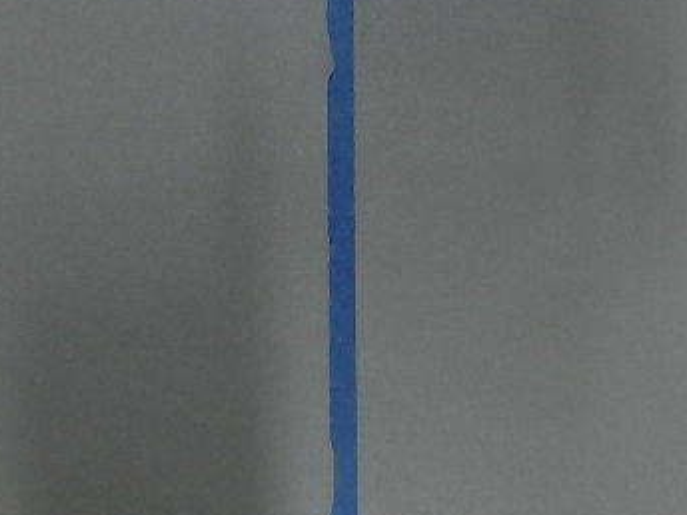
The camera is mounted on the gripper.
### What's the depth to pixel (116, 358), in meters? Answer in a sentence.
The camera's distance to pixel (116, 358) comes out to 0.345 m.

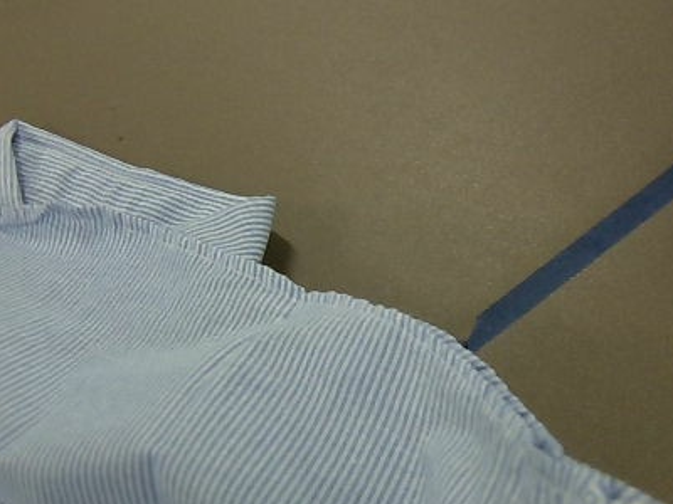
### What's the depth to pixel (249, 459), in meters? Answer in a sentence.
The camera's distance to pixel (249, 459) comes out to 0.210 m.

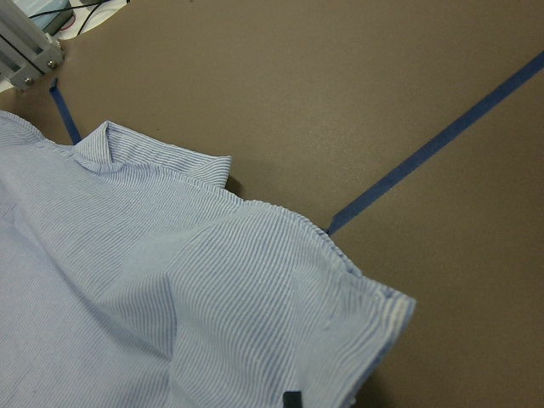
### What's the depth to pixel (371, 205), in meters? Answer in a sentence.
The camera's distance to pixel (371, 205) comes out to 0.267 m.

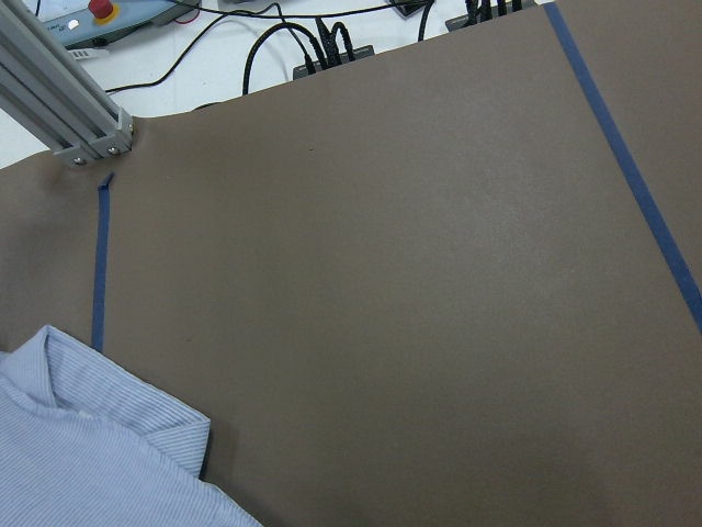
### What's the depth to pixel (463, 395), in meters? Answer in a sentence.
The camera's distance to pixel (463, 395) comes out to 0.306 m.

